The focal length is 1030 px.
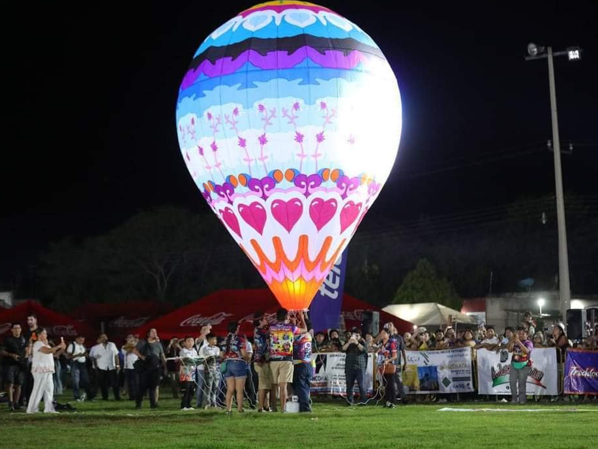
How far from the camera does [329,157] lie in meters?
23.7

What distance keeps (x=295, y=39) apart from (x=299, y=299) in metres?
6.01

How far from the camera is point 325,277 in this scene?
24.9 metres

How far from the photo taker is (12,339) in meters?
22.4

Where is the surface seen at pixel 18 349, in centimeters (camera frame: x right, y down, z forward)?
(-605, 269, 2232)

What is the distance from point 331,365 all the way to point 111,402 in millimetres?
5920

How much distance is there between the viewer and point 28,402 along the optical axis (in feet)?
73.3

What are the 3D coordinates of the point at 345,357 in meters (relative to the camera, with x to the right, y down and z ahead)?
(1.02, 2.90, 22.44)

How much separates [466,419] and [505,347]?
280 inches

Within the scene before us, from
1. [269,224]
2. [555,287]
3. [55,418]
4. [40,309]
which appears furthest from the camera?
[555,287]

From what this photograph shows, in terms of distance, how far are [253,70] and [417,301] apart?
3949 centimetres

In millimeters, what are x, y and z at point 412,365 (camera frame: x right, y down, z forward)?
(2701, 3361, 24581)

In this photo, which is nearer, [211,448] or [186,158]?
[211,448]

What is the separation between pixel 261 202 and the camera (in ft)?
77.5

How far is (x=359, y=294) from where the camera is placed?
76143 millimetres

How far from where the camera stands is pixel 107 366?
2899 cm

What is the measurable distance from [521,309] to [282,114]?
104ft

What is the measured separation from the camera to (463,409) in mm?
19250

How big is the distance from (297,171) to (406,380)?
565 centimetres

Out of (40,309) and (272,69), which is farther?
(40,309)

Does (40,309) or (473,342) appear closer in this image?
(473,342)

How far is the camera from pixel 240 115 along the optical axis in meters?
23.8

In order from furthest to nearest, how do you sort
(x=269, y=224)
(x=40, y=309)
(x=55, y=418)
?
(x=40, y=309) > (x=269, y=224) > (x=55, y=418)
